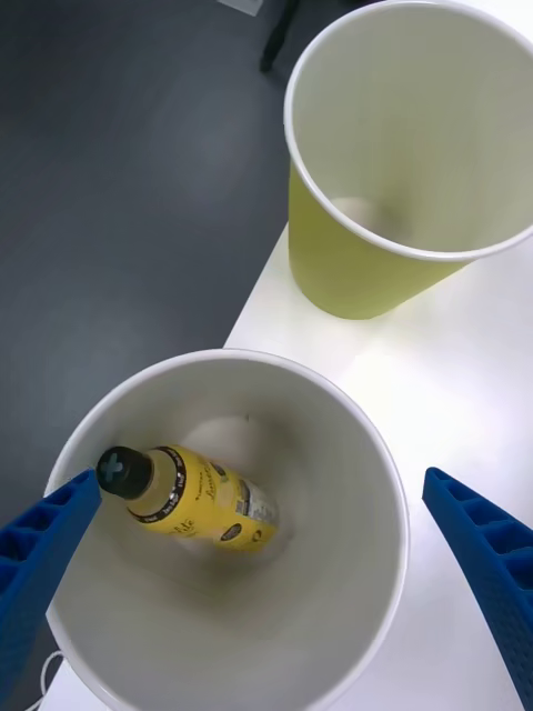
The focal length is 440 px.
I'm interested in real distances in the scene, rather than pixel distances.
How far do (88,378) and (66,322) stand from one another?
0.188 metres

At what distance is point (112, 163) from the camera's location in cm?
141.4

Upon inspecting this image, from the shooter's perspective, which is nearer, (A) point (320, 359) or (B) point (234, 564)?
(B) point (234, 564)

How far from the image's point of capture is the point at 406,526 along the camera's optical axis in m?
0.250

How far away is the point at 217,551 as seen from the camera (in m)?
0.428

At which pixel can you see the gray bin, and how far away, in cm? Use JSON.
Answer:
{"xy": [378, 623], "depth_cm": 24.1}

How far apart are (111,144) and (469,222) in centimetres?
137.0

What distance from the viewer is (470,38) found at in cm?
33.5

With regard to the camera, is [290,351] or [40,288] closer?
[290,351]

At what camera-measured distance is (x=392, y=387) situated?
0.500 m

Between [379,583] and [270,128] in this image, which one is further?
[270,128]

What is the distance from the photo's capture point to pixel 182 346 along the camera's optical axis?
1306mm

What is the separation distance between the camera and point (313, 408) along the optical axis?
11.98 inches

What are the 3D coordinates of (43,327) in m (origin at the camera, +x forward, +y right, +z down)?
(1.315, -0.669, -0.093)

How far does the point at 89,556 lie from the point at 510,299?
523mm

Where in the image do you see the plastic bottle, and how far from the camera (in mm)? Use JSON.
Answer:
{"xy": [182, 500], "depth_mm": 282}

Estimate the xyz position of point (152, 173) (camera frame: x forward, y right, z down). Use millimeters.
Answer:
(1406, -363, -595)

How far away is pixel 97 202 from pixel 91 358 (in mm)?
507

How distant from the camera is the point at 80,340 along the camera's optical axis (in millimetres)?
1308
